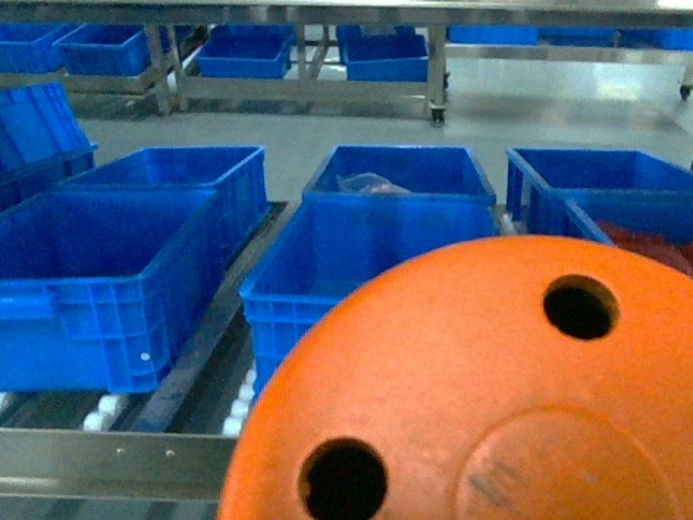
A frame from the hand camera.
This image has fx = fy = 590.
The spot at pixel (341, 175) is how far from the camera? In inches, please.
Answer:
56.6 in.
In this picture, how far from the camera is the spot at pixel (560, 353)? In inches, please.
Answer:
2.9 in.
Between the spot at pixel (560, 353) and the spot at pixel (692, 469), how far is it? In inches, please.
Answer:
0.8 in.
